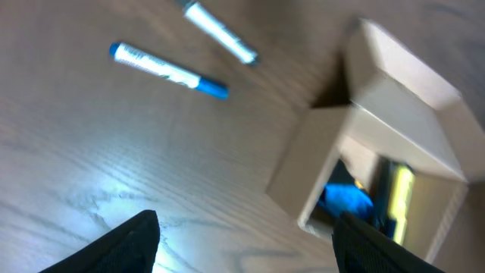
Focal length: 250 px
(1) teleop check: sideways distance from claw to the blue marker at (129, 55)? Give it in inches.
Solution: 5.1 in to the left.
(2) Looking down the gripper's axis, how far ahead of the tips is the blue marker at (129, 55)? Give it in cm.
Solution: Approx. 21.5 cm.
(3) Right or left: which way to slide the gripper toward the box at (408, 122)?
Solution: Right.
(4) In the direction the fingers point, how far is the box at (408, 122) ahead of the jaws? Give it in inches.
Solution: Approx. 8.1 in.
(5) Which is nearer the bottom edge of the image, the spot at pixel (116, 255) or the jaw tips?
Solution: The spot at pixel (116, 255).
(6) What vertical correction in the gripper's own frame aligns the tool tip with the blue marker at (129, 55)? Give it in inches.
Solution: 1.3 in up.
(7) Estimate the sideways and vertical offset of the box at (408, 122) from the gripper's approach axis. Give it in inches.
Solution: 7.9 in to the right, then 1.7 in down.
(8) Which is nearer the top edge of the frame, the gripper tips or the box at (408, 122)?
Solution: The box at (408, 122).
